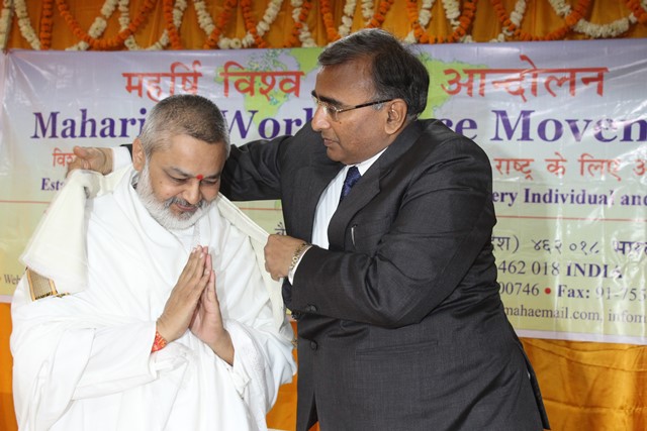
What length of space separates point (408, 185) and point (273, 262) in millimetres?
462

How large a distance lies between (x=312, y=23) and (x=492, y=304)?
2.80 m

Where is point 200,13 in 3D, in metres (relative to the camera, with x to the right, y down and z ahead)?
(-0.78, -1.29, 4.60)

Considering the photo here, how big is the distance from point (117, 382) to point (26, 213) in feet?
9.91

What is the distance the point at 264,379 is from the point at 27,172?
312 cm

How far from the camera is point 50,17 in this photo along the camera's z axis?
489 centimetres

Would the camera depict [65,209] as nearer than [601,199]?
Yes

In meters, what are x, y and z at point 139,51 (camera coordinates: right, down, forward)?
(-1.18, -1.05, 4.62)

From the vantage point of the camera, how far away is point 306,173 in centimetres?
246

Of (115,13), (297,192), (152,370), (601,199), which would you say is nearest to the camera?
(152,370)

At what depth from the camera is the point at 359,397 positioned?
7.01 feet

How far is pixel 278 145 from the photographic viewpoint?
2.78m

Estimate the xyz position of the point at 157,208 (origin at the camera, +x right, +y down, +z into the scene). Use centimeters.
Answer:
(-52, -2, 227)

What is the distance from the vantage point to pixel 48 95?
4.73 metres

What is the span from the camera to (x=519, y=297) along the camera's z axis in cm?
411

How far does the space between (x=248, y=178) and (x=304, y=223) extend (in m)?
0.47

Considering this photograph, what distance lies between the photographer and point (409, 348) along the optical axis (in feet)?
6.84

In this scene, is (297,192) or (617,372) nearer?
(297,192)

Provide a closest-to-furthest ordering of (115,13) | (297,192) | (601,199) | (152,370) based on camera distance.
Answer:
(152,370), (297,192), (601,199), (115,13)

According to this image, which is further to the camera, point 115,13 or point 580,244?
point 115,13

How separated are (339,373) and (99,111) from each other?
3116mm

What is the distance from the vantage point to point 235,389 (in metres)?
2.23

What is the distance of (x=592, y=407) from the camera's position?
4164mm
